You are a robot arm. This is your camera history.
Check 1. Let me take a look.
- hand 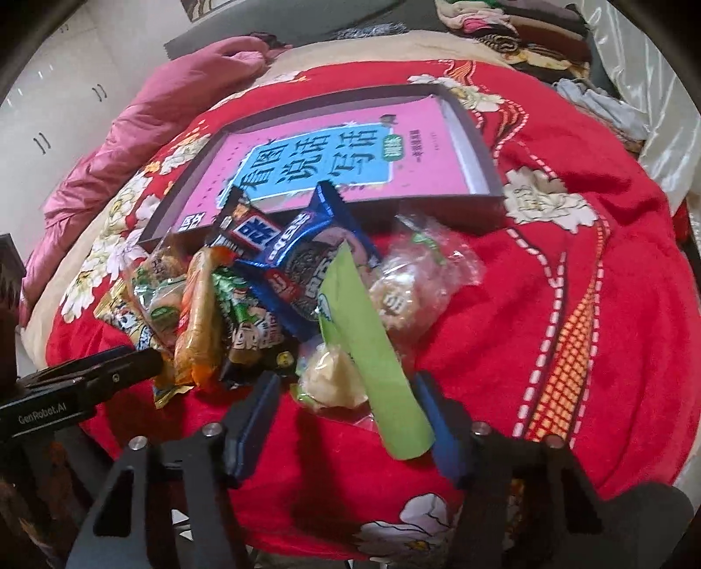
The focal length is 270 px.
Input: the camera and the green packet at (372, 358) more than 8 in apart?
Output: No.
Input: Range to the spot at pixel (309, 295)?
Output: 5.3 in.
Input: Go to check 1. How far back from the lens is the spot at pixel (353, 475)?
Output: 4.4 in.
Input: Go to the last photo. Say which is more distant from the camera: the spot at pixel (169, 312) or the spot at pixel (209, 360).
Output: The spot at pixel (169, 312).
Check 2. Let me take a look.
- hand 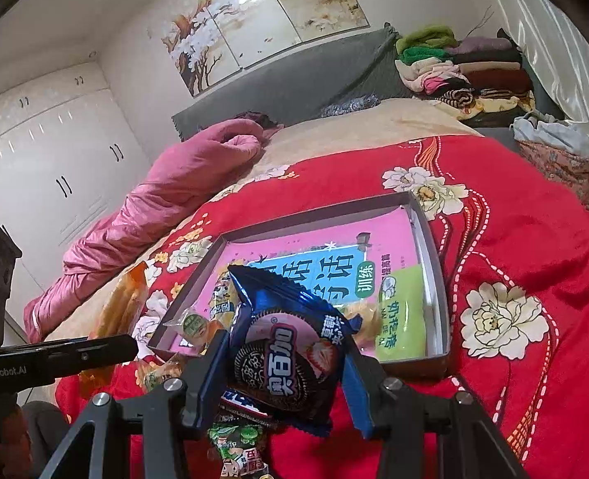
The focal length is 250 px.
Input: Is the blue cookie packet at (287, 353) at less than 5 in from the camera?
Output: Yes.
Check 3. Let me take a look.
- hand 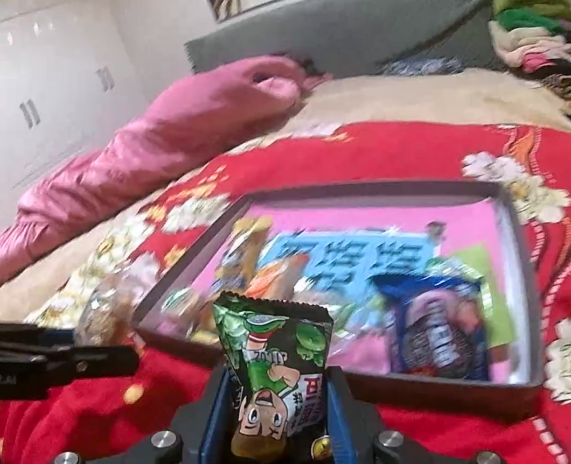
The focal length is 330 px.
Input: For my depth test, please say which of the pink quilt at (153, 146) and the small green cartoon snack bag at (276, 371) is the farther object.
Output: The pink quilt.
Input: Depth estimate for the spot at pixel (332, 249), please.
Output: 12.0 in.
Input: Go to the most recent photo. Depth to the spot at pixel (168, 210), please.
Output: 19.4 in.
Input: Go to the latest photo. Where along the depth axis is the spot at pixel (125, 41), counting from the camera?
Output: 96.6 in.
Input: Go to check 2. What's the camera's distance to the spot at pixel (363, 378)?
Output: 3.0 in.
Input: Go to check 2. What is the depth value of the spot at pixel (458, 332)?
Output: 6.4 in.
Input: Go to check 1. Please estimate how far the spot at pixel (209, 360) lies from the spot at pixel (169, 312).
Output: 2.4 in.
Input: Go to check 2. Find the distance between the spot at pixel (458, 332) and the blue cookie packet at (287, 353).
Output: 6.2 in.
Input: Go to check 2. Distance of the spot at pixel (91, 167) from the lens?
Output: 75.5 in.
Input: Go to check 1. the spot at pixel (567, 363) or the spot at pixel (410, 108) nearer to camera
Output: The spot at pixel (567, 363).
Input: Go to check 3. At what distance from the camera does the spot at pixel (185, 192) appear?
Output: 22.7 in.
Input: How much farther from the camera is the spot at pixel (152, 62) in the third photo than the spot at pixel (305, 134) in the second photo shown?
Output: 50.6 in.
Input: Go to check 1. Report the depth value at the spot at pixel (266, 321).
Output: 5.4 in.
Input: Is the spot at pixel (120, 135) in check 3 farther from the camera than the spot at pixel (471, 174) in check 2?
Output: Yes.
